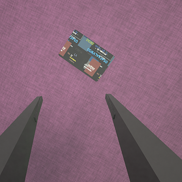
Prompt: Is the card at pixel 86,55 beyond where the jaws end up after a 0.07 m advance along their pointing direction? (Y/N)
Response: Y

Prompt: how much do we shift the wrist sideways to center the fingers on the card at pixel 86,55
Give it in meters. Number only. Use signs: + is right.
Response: +0.024

